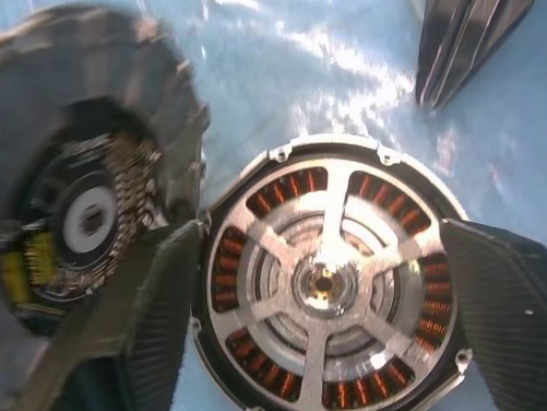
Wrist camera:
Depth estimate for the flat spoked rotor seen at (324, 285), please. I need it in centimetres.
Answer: 12 cm.
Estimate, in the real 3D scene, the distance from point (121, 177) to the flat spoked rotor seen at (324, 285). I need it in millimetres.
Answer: 62 mm.
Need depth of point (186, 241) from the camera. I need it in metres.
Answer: 0.09 m.
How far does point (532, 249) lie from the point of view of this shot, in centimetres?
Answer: 8 cm.
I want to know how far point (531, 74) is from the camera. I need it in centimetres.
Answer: 16 cm.
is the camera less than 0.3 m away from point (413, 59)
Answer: Yes.
